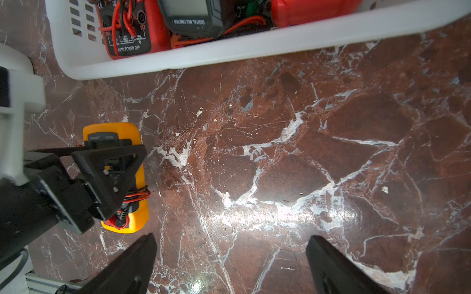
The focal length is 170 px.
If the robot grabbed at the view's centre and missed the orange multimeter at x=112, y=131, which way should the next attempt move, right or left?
Left
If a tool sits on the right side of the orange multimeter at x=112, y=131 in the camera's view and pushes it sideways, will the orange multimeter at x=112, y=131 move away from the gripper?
Yes
